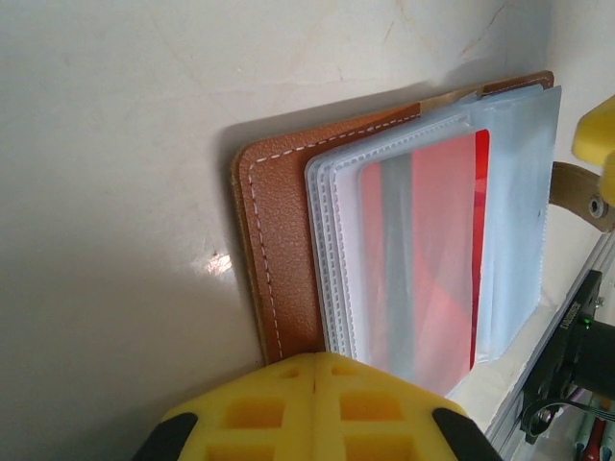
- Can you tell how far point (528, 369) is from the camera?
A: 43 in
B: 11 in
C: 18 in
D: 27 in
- B
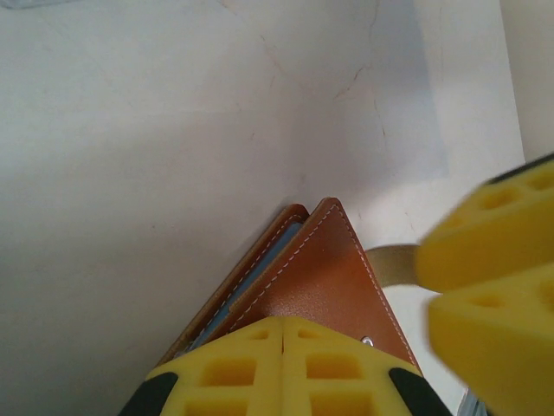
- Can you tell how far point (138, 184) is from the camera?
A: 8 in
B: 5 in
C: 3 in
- C
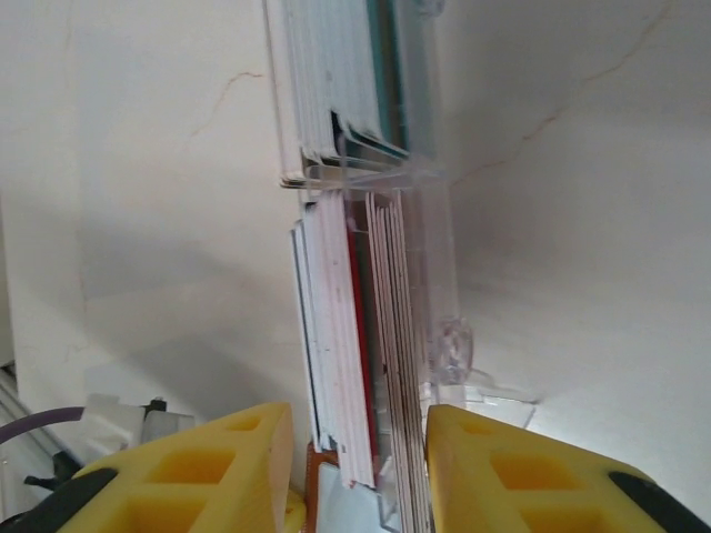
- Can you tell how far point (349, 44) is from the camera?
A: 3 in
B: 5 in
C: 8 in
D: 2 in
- A
